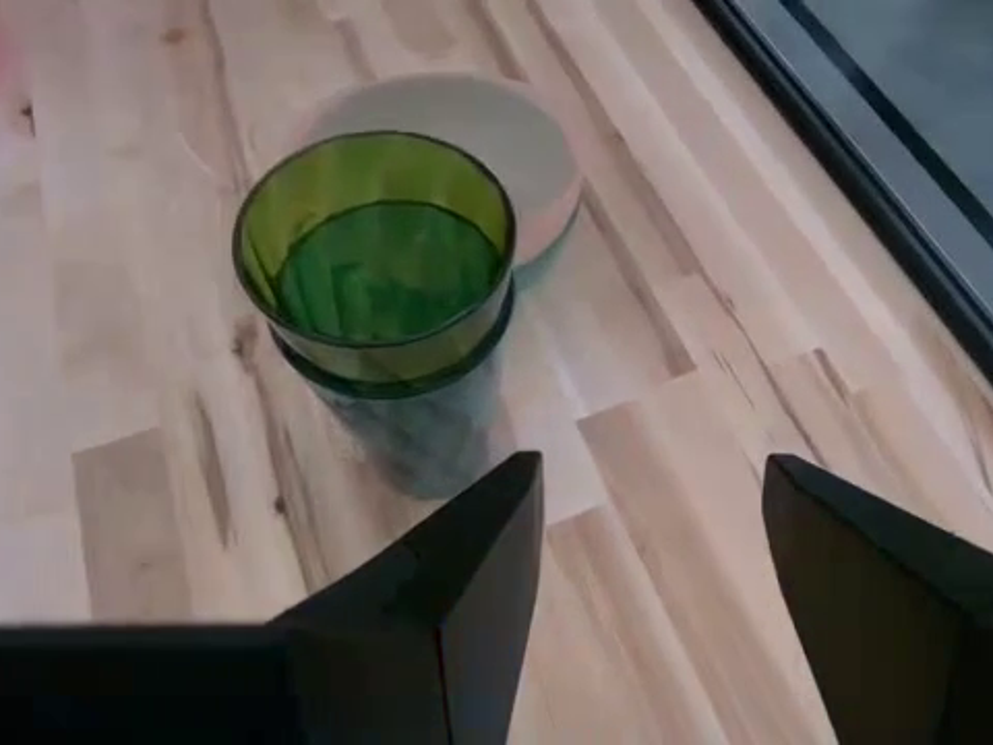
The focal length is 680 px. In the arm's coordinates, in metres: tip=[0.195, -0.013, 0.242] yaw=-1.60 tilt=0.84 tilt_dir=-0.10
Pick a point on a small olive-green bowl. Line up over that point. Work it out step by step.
Small olive-green bowl: pixel (375, 253)
Going straight down, the gripper lands at: (578, 646)
Error right in the image ≈ -0.089 m
Error up in the image ≈ 0.129 m
Image right, in the arm's axes = (cos(yaw), sin(yaw)) = (cos(-1.60), sin(-1.60)) = (-0.029, -1.000)
Image up, in the arm's axes = (-sin(yaw), cos(yaw)) = (1.000, -0.029)
Move = error right × image right + error up × image up = -0.089 × (-0.029, -1.000) + 0.129 × (1.000, -0.029) = (0.132, 0.085) m
Target = tip + move = (0.195, -0.013) + (0.132, 0.085) = (0.327, 0.072) m
Length of the move = √(0.132² + 0.085²) = 0.157 m
Lined up to begin with (within 0.02 m)? 0.157 ≥ 0.02, so no
